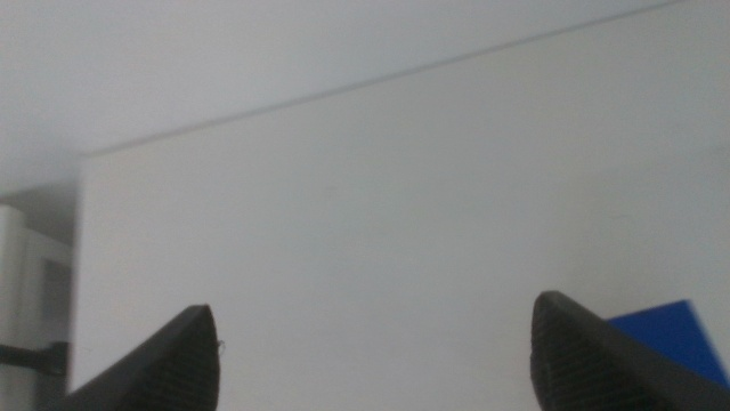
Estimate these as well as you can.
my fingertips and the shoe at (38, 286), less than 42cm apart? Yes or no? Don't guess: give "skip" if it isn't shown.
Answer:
skip
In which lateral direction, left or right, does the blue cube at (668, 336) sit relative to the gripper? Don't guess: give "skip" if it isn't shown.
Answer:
right
